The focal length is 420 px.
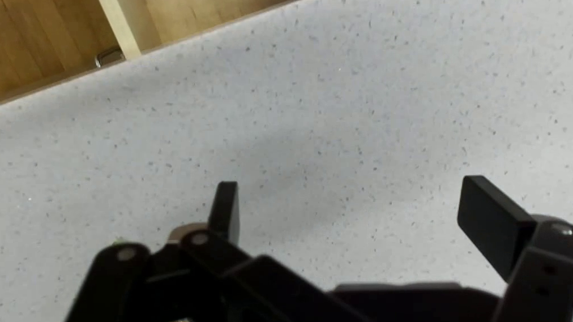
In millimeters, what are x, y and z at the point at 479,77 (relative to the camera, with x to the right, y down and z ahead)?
(132, -57, 288)

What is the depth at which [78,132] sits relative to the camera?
10.15 inches

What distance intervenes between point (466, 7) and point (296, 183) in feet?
0.52

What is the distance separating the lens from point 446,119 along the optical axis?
296 mm

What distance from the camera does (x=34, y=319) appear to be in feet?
1.00

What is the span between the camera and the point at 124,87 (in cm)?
25.2

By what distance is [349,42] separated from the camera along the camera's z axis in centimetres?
26.5

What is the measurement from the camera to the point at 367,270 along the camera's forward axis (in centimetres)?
33.6

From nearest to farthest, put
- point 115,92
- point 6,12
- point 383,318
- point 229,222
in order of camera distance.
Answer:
point 383,318 < point 229,222 < point 115,92 < point 6,12

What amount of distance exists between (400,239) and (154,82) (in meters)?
0.22

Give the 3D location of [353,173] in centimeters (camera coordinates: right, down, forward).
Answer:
(4.8, 0.9, 30.2)

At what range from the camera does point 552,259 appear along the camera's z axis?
3.94 inches

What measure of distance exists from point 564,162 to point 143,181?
12.26 inches

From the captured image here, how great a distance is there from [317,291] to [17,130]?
24.2 centimetres

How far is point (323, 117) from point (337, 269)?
12.6cm

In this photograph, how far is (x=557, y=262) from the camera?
0.324 ft

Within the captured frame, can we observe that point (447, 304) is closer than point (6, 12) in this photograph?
Yes

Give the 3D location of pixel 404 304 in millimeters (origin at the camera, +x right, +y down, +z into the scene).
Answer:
(26, 32, 94)

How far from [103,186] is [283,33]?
156mm

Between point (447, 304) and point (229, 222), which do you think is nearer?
point (447, 304)

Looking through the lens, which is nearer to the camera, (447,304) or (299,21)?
(447,304)

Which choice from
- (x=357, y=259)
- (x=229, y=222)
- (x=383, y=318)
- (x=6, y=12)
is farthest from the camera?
(x=6, y=12)

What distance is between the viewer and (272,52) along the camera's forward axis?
10.23 inches
